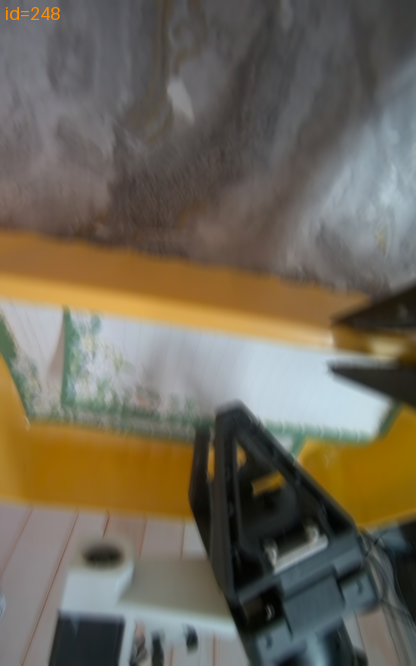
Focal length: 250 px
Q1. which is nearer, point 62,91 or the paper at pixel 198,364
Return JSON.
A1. {"value": "point 62,91"}

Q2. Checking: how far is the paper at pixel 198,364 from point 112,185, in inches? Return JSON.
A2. {"value_in": 4.5}

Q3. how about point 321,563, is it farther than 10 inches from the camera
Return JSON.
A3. {"value": false}

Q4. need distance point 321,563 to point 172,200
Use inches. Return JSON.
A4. {"value_in": 7.3}

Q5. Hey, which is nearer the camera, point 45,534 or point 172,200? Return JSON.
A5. {"value": "point 172,200"}

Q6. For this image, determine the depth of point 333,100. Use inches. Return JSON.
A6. {"value_in": 3.9}

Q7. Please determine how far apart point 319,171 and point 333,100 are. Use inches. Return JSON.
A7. {"value_in": 0.9}

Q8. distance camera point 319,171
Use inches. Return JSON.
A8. {"value_in": 4.5}

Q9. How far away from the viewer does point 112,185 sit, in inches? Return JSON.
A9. {"value_in": 4.7}

